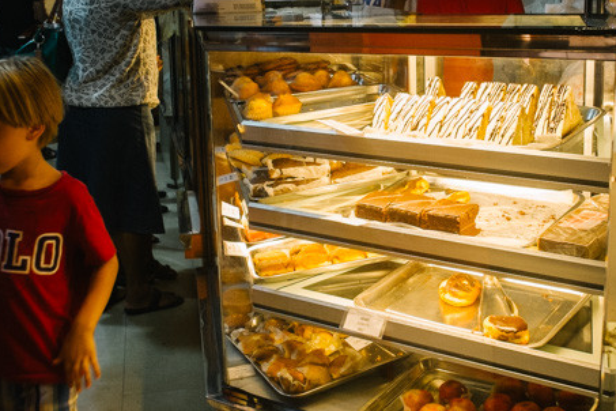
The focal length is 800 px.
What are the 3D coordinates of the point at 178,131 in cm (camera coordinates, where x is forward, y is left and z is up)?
(588, 92, 54)

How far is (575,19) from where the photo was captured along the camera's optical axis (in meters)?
1.81

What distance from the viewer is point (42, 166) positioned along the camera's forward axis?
2.08 meters

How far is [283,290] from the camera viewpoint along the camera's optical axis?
2.19 metres

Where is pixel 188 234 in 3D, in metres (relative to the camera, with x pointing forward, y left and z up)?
(3.02, 0.43, -0.10)

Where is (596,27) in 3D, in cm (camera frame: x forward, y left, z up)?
(155, -58, 36)

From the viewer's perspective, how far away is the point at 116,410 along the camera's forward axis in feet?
10.8

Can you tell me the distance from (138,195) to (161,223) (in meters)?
0.18

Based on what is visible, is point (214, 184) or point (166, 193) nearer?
point (214, 184)

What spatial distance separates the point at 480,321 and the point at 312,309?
439 mm

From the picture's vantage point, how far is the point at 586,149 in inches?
74.9

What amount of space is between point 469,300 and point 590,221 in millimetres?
422

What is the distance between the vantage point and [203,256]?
2.40 meters

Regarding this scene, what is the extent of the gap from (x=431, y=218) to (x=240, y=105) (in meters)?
0.63

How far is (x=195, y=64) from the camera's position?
217 centimetres

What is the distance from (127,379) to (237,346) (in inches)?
54.3

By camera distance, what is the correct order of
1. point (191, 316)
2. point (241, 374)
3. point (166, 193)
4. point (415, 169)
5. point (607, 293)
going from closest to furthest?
point (607, 293) → point (415, 169) → point (241, 374) → point (191, 316) → point (166, 193)

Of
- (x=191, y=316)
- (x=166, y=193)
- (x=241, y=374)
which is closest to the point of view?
(x=241, y=374)

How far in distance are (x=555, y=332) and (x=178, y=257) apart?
3.61 metres

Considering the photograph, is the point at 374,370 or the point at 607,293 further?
the point at 374,370

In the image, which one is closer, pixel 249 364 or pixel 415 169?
pixel 415 169

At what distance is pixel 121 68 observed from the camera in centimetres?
395

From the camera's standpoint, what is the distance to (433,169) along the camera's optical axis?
1872 mm
